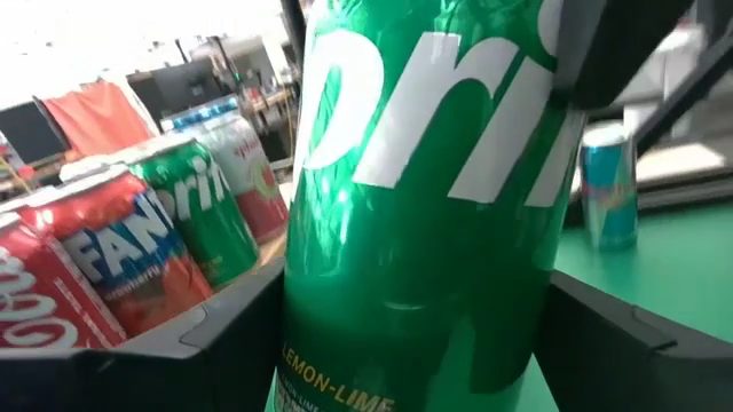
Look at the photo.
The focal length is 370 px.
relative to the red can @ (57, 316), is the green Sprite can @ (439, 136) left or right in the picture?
right
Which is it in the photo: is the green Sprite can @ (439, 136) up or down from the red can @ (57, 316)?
up
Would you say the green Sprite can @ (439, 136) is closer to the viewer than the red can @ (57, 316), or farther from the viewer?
closer
